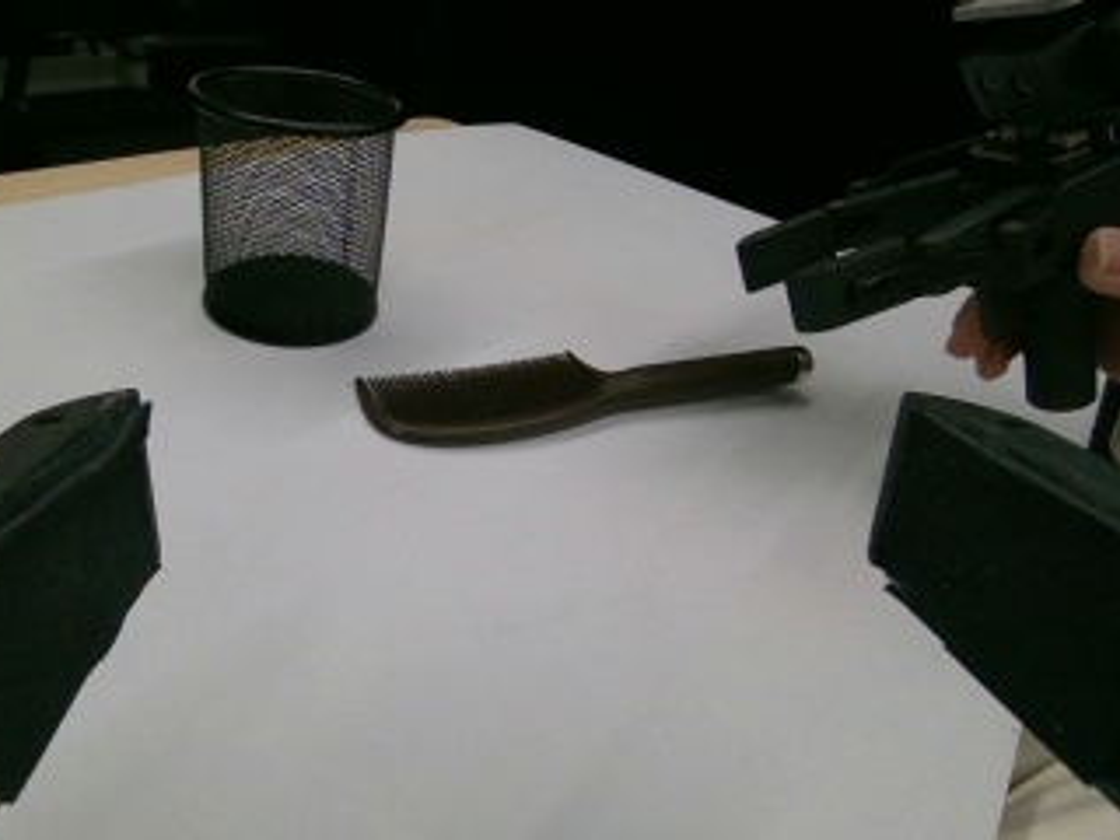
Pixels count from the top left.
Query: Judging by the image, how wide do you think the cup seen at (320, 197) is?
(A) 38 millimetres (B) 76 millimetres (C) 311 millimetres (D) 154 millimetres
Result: B
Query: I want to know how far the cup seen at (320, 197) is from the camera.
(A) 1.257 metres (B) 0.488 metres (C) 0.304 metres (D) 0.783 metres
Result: C
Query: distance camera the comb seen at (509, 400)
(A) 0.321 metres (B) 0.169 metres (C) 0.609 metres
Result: A
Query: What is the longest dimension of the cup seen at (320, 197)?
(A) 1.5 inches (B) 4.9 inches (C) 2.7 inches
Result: B
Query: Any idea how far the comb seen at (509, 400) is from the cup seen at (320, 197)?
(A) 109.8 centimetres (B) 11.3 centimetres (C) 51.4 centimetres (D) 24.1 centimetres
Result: B
